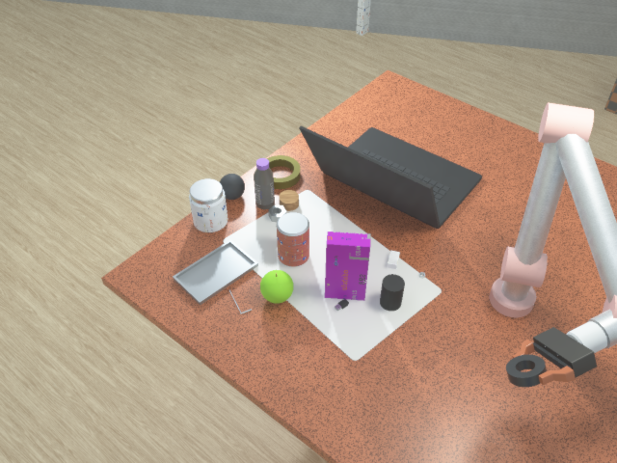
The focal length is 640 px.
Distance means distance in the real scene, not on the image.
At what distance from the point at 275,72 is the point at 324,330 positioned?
7.845 feet

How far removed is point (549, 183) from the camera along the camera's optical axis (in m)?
1.200

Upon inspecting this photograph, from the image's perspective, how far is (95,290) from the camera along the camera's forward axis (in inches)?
95.38

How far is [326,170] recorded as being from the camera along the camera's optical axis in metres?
1.677

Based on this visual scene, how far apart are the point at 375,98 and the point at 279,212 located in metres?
0.576

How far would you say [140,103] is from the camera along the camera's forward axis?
128.97 inches

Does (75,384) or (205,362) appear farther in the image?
(75,384)

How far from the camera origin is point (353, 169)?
1544 mm

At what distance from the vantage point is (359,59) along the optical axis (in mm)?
3579

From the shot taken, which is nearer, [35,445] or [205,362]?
[205,362]

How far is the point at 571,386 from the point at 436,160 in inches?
27.70

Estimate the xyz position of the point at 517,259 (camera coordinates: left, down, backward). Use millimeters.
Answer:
(-424, 58, -1300)

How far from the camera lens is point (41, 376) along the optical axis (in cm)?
216.4

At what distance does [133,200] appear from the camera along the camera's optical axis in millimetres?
2773

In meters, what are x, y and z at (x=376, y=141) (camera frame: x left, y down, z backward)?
(-0.190, -0.252, -1.789)

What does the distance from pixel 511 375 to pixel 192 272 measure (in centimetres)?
73.8

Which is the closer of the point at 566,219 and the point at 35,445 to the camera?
the point at 566,219
